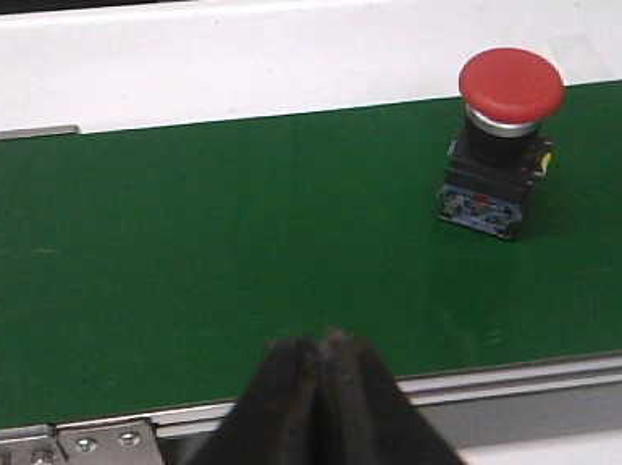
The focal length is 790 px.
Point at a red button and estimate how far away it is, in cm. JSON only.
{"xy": [511, 84], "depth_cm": 29.0}
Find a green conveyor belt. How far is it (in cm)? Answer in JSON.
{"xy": [109, 273], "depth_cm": 32.9}
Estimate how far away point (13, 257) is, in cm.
33.4
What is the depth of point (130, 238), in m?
0.340
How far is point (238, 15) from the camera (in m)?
0.547
